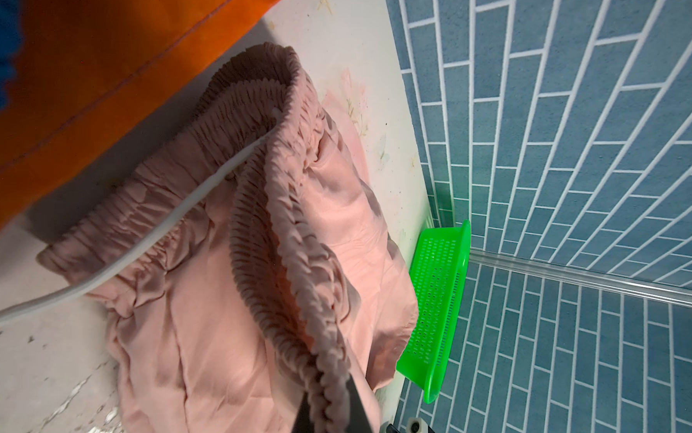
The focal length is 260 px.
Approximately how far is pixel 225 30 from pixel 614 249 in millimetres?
849

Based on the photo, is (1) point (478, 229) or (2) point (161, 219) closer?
(2) point (161, 219)

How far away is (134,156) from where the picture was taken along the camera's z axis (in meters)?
0.12

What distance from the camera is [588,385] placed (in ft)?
2.21

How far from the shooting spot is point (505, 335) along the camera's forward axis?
0.78 metres

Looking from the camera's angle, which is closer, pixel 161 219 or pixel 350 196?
pixel 161 219

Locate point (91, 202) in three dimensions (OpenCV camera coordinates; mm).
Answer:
(-116, -6, 111)

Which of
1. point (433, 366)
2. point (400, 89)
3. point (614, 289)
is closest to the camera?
point (400, 89)

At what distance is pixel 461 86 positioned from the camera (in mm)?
420

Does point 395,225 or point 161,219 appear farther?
point 395,225

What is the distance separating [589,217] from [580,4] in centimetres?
42.7

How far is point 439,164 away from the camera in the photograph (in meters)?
0.59

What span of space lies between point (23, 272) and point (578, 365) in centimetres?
100.8

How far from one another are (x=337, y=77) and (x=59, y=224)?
239mm

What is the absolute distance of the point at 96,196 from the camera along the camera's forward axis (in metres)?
0.11

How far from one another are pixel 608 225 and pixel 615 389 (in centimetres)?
39.8

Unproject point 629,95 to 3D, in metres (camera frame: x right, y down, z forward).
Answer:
(0.353, -0.141, 0.359)

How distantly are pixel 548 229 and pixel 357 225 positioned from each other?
0.66m

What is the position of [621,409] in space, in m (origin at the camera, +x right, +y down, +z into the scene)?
(0.647, 0.424, 0.633)

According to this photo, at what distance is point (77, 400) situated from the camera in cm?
11.4

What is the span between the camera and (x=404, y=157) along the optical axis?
47.7 cm

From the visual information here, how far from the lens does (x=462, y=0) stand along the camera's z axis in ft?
1.08

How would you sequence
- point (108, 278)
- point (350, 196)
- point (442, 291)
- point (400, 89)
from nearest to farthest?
1. point (108, 278)
2. point (350, 196)
3. point (400, 89)
4. point (442, 291)
